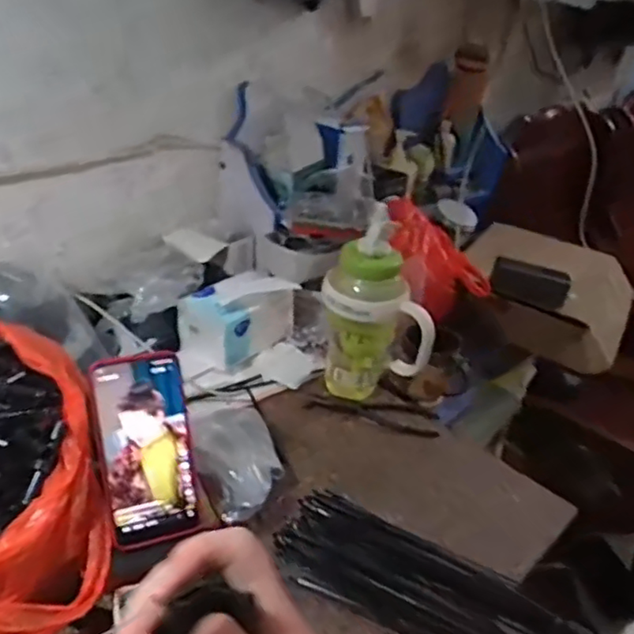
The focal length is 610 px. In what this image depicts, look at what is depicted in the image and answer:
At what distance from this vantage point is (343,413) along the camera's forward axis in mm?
812

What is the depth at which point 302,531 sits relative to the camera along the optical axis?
602 millimetres

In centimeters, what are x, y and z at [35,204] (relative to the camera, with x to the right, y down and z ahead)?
(-35.8, -14.3, 77.4)

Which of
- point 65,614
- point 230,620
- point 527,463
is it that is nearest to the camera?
point 230,620

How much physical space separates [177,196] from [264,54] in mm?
248

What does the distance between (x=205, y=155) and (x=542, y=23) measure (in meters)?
0.735

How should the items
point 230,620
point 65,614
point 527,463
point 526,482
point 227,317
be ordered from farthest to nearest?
point 527,463 > point 227,317 > point 526,482 > point 65,614 > point 230,620

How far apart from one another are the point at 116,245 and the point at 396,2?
25.85 inches

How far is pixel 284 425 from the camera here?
0.783 meters

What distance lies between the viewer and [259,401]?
80.6 centimetres

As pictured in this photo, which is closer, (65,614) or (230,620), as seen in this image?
(230,620)

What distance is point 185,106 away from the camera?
90.0 cm

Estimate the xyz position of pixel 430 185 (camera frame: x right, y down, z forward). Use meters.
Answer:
(0.240, -0.279, 1.307)

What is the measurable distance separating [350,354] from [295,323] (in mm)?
159

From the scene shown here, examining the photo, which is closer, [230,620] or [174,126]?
[230,620]

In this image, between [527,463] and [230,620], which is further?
[527,463]

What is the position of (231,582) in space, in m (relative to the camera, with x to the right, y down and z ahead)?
(-0.033, 0.104, 0.236)

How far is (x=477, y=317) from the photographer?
1118mm

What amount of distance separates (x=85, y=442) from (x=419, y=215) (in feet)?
2.323

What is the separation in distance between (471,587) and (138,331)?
1.730 ft

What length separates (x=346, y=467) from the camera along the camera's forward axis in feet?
2.374

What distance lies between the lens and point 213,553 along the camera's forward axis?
0.239 m

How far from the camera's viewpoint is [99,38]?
0.770 meters
